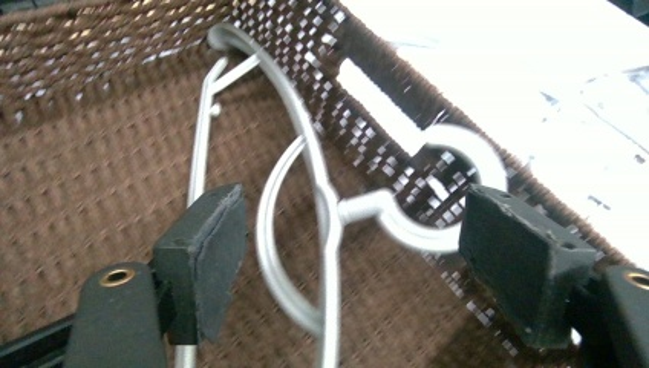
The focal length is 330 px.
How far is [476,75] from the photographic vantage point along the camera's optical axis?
392mm

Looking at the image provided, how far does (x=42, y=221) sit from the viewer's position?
0.708 feet

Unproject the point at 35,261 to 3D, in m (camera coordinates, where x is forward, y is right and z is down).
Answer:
(0.204, -0.179, 0.048)

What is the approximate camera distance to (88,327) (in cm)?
5.2

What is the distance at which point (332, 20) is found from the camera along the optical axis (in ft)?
0.69

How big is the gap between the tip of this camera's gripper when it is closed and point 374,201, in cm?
7.0

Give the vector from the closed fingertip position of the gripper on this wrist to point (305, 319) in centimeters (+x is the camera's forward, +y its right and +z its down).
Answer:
(5.7, -1.9, 6.2)

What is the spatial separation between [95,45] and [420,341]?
0.32 meters

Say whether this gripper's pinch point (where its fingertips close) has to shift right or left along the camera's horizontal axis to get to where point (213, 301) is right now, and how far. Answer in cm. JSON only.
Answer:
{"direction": "left", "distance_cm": 3.5}

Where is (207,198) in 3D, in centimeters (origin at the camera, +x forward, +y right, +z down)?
(8.7, -3.1, 0.4)

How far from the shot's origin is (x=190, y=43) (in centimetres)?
30.6

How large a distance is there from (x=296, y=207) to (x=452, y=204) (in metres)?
0.11

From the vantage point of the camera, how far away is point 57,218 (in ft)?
0.72

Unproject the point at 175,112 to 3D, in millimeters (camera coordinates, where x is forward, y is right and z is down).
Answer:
(274, -124, -59)

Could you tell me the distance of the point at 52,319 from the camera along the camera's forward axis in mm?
191

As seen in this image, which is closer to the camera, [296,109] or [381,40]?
[381,40]

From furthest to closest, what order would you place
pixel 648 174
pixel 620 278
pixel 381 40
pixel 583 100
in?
1. pixel 583 100
2. pixel 648 174
3. pixel 381 40
4. pixel 620 278

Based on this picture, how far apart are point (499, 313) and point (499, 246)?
17.3cm

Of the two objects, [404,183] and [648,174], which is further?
[648,174]

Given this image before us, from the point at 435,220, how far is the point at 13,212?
27.8 centimetres

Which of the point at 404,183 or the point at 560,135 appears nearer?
the point at 404,183

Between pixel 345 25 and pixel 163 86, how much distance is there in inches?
6.79

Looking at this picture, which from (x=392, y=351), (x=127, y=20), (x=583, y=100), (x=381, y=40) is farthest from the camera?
(x=583, y=100)

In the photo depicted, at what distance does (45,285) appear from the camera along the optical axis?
0.20 m

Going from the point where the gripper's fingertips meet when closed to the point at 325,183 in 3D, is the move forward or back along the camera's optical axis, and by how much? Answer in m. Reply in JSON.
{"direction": "forward", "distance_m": 0.084}

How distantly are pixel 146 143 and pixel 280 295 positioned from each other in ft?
0.55

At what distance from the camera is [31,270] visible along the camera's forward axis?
7.93 inches
